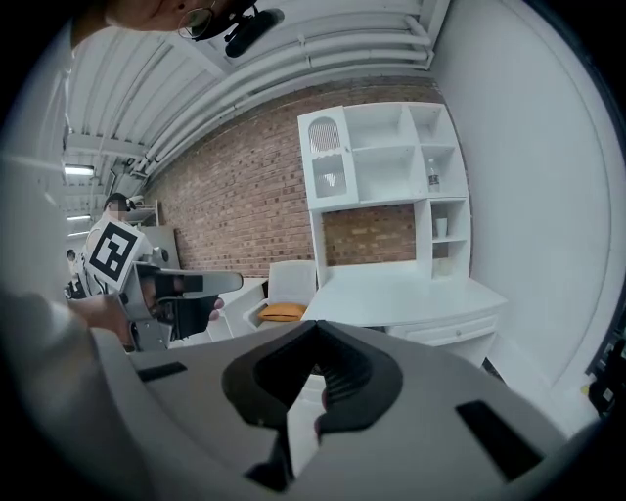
Find the depth of the point at <372, 282>.
=> 90.8 cm
is the point at <430, 153> behind the point at <272, 186> depth-wise
True or false?
=> false
please estimate depth for the point at <193, 198>
=> 150.8 cm
Please give distance of the point at <272, 186> from the point at <193, 198>.
=> 120.2 cm
Depth estimate for the point at <434, 207>, please.
=> 84.6 cm
So how far is the point at <372, 282> from the point at <380, 227>?
=> 43.5 cm
At what distance from the camera does the point at <380, 227> appear?
=> 107.2 cm
